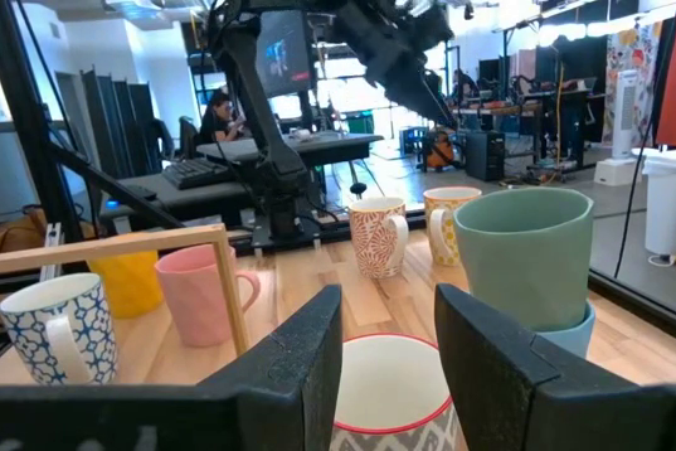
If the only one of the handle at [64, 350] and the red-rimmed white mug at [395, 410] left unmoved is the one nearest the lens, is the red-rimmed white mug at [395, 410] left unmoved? yes
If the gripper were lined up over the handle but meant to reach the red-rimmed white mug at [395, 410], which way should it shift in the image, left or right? right
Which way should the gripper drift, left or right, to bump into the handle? left
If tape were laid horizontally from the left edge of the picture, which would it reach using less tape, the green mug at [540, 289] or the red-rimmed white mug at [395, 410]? the red-rimmed white mug
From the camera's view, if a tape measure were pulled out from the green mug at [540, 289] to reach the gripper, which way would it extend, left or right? left
